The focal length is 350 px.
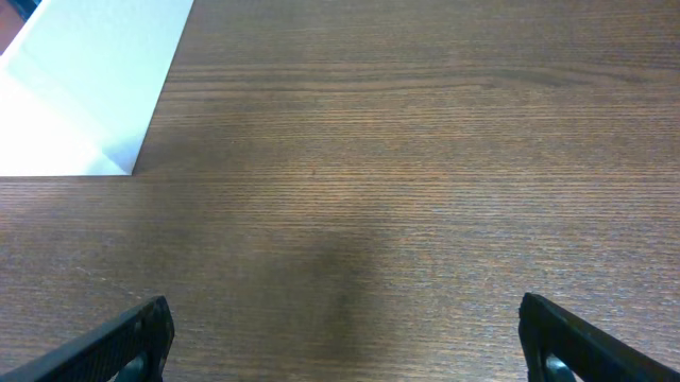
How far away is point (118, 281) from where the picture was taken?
0.629 feet

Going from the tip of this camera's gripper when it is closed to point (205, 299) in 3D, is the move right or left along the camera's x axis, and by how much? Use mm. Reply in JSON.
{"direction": "left", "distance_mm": 70}

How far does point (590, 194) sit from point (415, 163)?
0.10 metres

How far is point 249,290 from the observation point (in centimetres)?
18.4

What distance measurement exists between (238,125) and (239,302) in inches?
4.69

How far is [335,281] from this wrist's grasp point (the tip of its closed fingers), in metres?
0.09

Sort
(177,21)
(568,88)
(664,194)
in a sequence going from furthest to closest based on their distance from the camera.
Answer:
(177,21)
(568,88)
(664,194)

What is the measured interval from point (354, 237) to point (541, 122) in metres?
0.14

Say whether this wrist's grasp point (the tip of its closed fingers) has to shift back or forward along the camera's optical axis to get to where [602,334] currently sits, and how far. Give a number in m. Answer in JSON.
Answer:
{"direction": "back", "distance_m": 0.025}

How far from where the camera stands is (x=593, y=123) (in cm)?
21.3

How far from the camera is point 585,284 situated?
17.0cm

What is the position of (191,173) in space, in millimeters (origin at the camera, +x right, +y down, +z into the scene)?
(-94, -10, 222)

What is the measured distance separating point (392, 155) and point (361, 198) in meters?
0.04

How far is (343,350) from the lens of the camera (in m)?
0.17

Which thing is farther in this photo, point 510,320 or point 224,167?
point 224,167

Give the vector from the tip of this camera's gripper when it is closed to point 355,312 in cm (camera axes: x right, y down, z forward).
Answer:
(1.0, 2.7, 7.9)

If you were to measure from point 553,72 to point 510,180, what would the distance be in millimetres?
96

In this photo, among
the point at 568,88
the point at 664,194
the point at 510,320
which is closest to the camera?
the point at 510,320

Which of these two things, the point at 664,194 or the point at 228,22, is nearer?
the point at 664,194

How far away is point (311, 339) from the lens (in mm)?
170

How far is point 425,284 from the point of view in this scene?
0.18m

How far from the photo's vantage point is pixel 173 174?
22.3 centimetres

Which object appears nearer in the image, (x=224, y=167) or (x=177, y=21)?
(x=224, y=167)

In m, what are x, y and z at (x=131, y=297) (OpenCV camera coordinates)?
(-0.112, 0.059, 0.187)

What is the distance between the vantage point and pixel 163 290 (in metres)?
0.19

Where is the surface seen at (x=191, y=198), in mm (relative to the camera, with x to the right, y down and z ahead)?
(-90, 6, 213)
